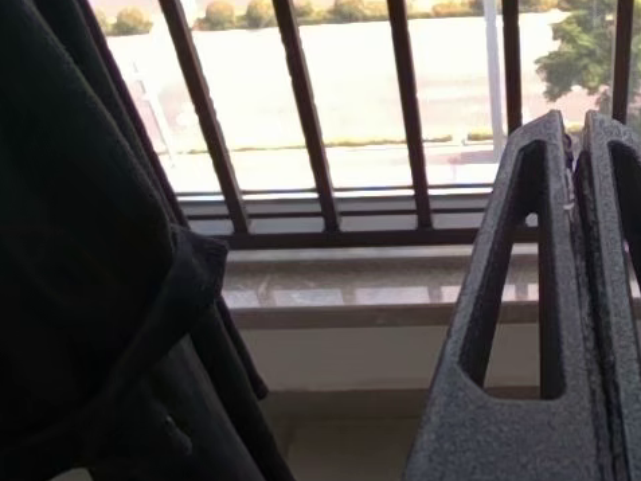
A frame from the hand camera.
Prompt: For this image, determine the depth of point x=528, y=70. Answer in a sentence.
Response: Seen from the camera, point x=528, y=70 lies at a depth of 1012 millimetres.

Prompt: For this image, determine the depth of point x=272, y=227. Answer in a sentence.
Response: Seen from the camera, point x=272, y=227 lies at a depth of 1217 millimetres.

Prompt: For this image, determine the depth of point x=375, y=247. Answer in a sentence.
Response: Seen from the camera, point x=375, y=247 lies at a depth of 1216 millimetres.

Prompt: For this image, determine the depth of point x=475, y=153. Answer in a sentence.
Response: Seen from the camera, point x=475, y=153 lies at a depth of 1125 millimetres.

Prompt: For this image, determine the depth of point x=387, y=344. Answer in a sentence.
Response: Seen from the camera, point x=387, y=344 lies at a depth of 1223 millimetres.

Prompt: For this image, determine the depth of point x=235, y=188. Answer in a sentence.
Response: Seen from the camera, point x=235, y=188 lies at a depth of 1178 millimetres.

